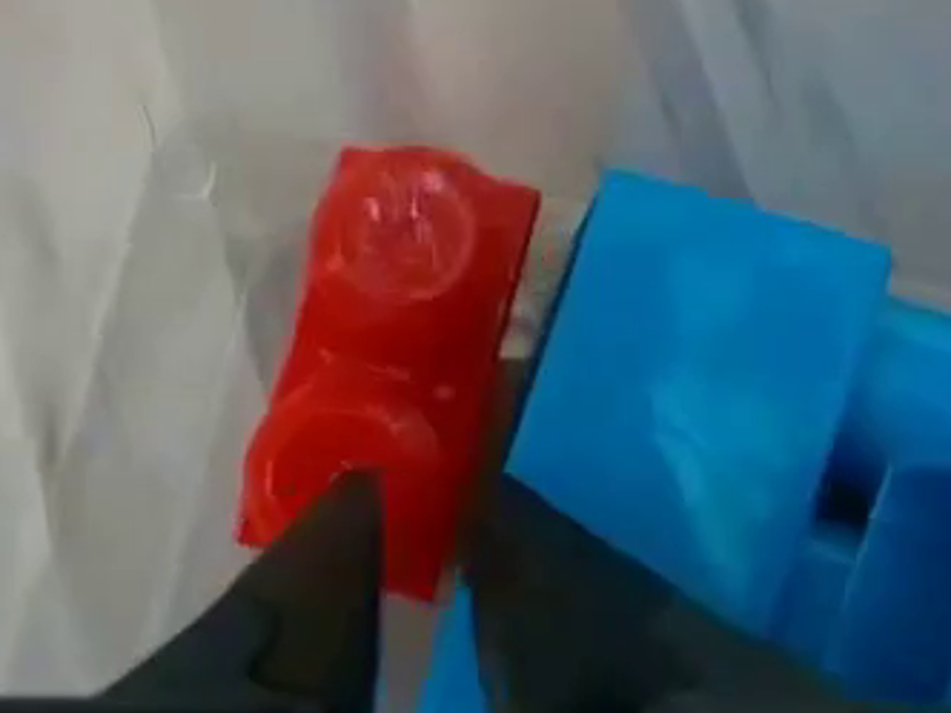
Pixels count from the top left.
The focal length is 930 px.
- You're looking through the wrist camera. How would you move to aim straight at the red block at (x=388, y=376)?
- left 5 mm; up 15 mm
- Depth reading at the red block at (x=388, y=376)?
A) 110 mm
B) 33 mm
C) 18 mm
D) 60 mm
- A
